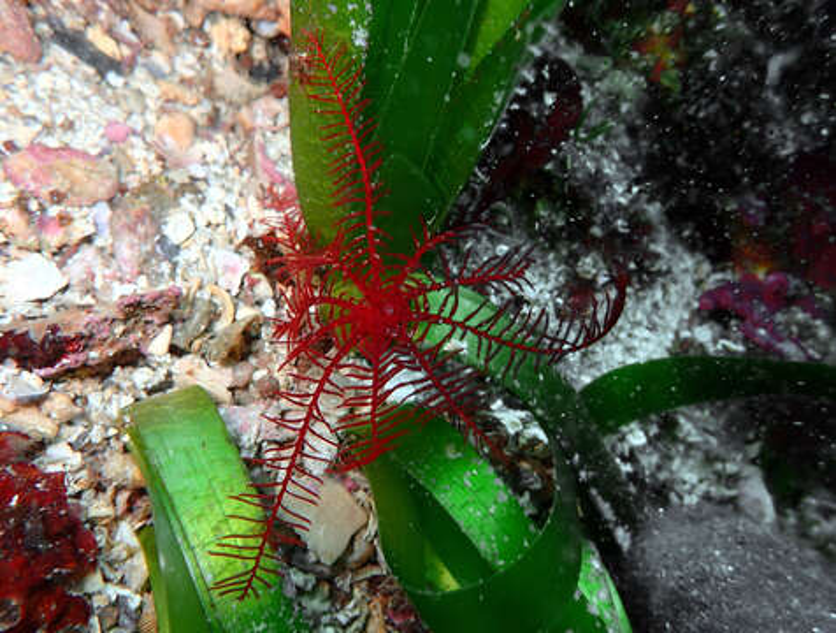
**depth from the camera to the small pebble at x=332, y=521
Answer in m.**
0.065

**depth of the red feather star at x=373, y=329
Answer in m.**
0.060

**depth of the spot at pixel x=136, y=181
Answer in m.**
0.073

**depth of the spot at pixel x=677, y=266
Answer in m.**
0.092

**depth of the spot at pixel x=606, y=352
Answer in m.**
0.086

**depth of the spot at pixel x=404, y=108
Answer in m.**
0.062

